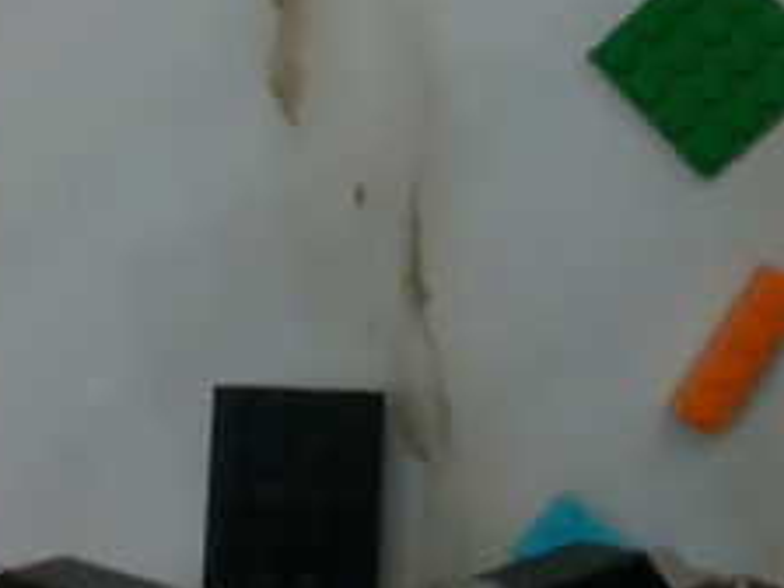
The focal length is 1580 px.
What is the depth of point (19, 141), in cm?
29.2
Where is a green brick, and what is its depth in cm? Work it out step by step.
Location: (708, 54)
Edges: (648, 121), (775, 1)
Apparent size = √((775 − 648)² + (121 − 1)²) = 175 px
Physical size ≈ 3.2 cm
Distance = focal length × physical size ÷ apparent size = 1580 × 3.2 ÷ 175 = 28.9 cm
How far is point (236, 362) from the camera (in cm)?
29.4
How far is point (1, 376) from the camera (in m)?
0.294
